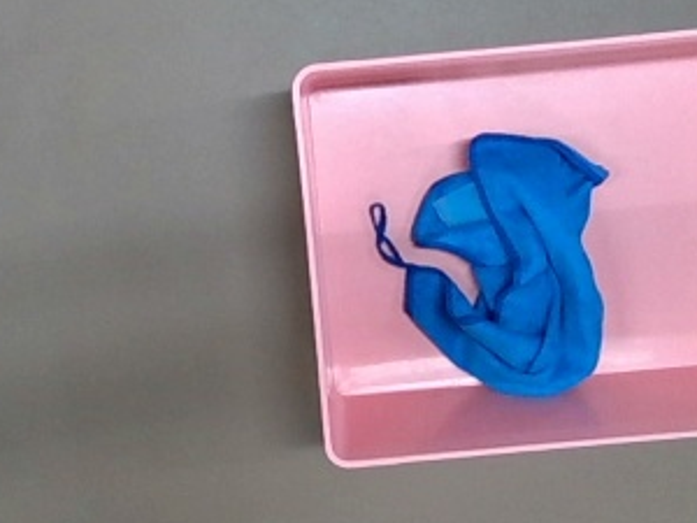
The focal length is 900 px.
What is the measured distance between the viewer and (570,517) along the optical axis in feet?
2.222

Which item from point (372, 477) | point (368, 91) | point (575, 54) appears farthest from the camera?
point (372, 477)

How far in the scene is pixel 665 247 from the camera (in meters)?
0.642

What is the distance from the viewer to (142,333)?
633 millimetres

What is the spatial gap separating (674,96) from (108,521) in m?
0.502

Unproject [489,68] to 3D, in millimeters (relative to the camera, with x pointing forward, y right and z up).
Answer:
(601, 91, 127)

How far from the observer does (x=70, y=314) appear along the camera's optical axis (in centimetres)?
62.7

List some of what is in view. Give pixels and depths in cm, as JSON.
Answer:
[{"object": "bin", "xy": [579, 433], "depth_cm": 57.7}]

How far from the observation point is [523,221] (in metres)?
0.599

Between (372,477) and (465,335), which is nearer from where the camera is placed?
(465,335)

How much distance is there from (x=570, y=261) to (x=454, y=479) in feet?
0.609

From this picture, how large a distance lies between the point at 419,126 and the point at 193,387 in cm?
24.3

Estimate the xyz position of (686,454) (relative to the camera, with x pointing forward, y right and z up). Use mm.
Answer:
(674, 242, -139)

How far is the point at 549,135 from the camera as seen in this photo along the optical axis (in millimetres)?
624

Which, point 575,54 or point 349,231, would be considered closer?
point 575,54

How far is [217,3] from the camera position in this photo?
1.953 ft

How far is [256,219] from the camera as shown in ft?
2.045

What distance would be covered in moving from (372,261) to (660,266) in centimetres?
20.0
